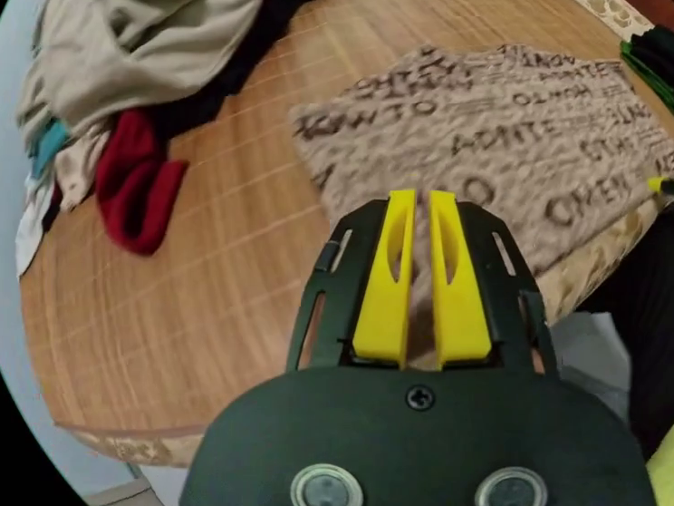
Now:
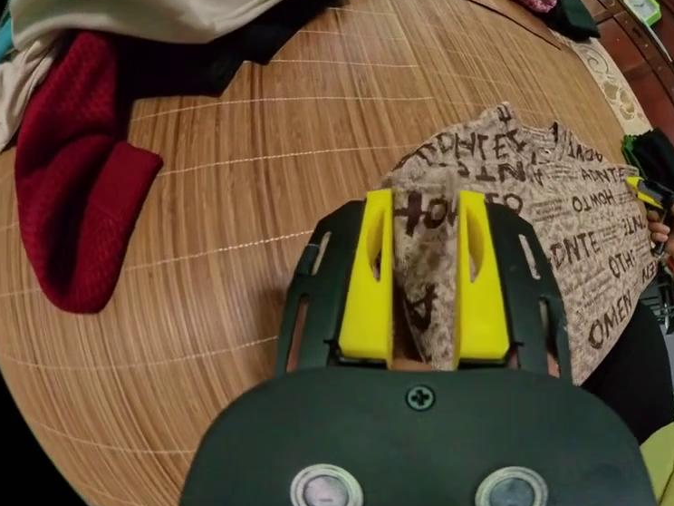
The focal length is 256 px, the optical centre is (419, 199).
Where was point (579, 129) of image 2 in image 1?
[544, 44]
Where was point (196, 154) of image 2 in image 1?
[209, 152]
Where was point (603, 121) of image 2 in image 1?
[589, 34]
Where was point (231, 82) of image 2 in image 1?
[221, 110]
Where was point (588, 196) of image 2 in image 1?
[546, 97]
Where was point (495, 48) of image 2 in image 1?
[429, 9]
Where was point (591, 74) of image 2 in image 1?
out of view
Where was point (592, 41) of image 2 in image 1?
out of view
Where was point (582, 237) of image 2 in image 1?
[531, 132]
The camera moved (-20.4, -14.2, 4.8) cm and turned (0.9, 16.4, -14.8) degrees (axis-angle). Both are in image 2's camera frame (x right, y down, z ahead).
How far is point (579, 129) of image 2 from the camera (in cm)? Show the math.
In image 1: (544, 44)
Lens distortion: too large to triangulate
Depth by eye ≈ 65.7 cm
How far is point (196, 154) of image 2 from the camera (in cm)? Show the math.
In image 1: (209, 152)
Lens distortion: too large to triangulate
Depth by eye ≈ 20.3 cm
